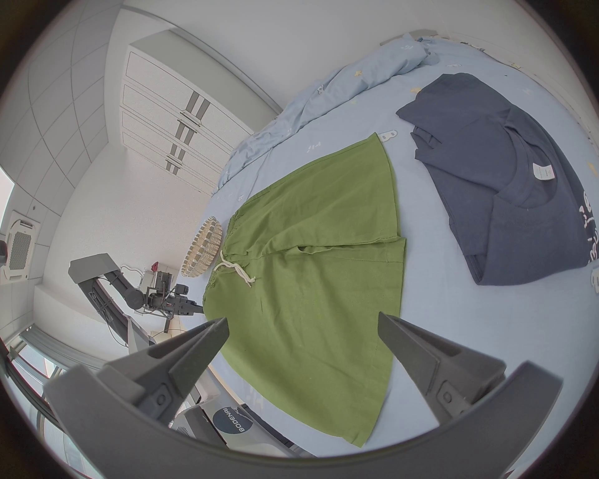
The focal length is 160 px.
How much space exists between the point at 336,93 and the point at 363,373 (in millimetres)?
772

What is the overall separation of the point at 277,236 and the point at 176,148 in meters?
2.095

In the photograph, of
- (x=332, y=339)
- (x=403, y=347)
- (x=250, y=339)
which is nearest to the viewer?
(x=403, y=347)

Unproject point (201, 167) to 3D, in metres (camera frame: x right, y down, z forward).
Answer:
(-1.211, -0.903, 1.724)

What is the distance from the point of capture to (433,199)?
17.6cm

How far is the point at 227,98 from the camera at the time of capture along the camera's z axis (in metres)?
1.032

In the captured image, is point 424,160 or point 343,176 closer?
point 424,160

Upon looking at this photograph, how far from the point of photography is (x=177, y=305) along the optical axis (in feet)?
1.249

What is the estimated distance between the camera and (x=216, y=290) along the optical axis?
0.405 m

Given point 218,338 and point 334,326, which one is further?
point 334,326

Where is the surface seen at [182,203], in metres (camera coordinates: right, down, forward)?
(-1.956, -0.608, 2.335)

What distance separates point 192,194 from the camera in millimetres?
2240

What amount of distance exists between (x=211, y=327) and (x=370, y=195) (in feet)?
0.834

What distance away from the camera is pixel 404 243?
0.174 meters

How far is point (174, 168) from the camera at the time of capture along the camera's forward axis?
1.782 m

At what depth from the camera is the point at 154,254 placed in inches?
95.70

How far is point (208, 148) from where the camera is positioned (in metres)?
1.438

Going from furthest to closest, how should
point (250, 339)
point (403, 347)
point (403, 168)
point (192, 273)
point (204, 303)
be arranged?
point (192, 273)
point (204, 303)
point (250, 339)
point (403, 168)
point (403, 347)

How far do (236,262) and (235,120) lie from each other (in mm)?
1335

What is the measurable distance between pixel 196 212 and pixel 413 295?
308.8 cm

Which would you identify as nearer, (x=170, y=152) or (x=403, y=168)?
(x=403, y=168)

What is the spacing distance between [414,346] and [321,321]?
173mm

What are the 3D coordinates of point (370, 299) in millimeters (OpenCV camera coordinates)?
(89, 74, 182)
